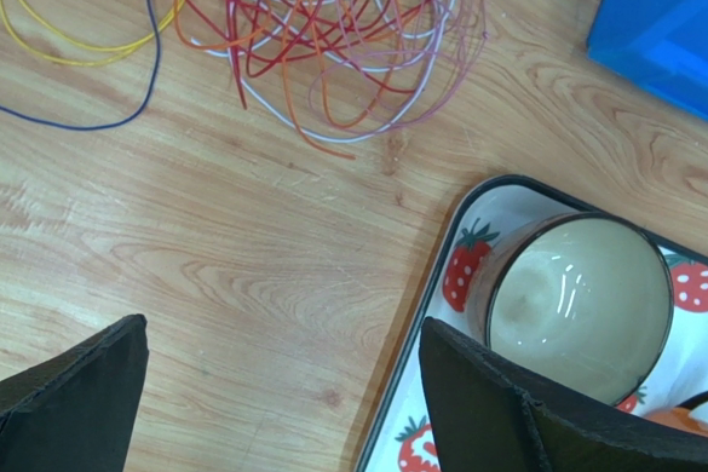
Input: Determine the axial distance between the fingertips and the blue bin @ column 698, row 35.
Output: 28.5 cm.
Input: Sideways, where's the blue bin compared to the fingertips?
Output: Right 29.5 cm.
